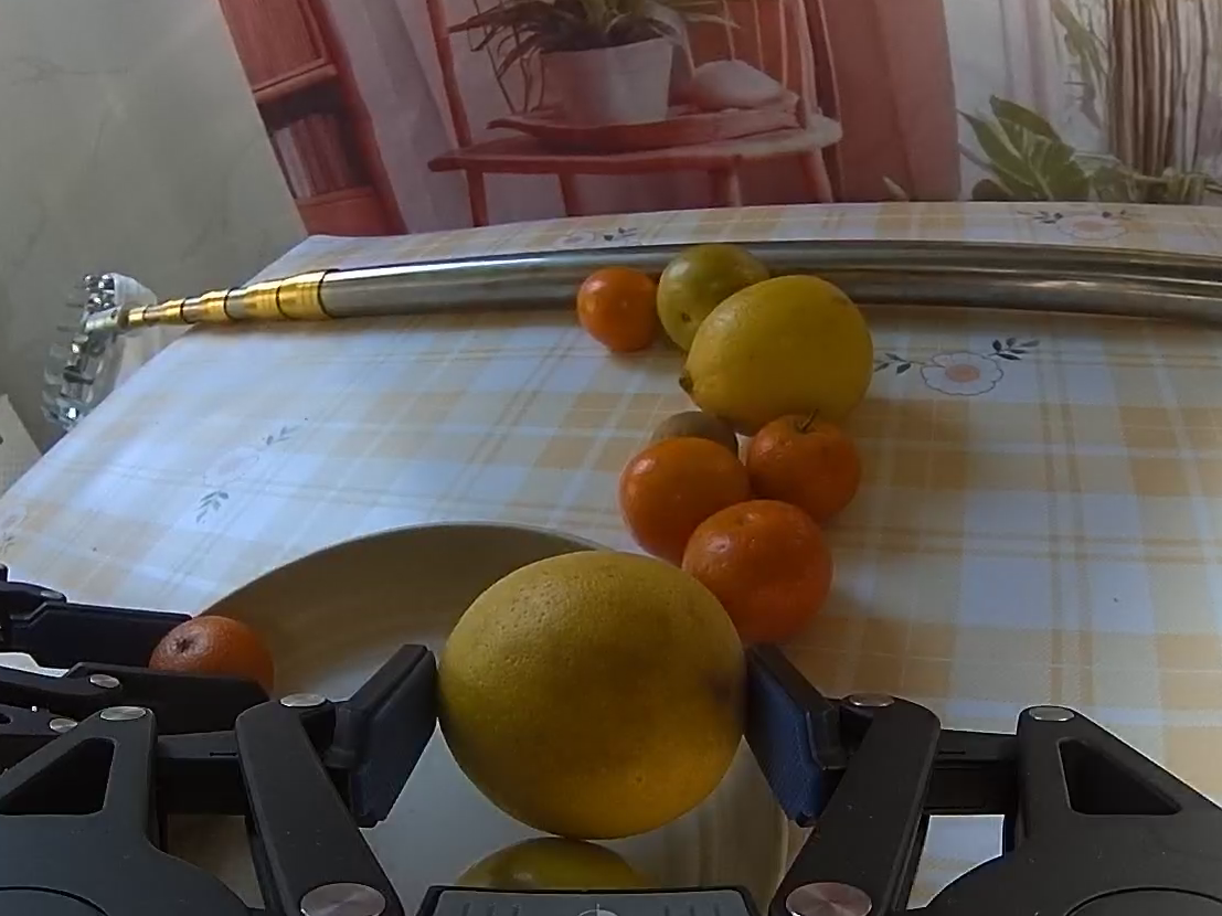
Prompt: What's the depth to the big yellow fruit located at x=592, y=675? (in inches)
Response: 4.6

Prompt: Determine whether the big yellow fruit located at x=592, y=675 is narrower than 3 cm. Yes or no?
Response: No.

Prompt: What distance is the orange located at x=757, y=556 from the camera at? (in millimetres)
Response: 203

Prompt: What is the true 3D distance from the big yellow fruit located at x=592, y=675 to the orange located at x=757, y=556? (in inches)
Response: 3.8

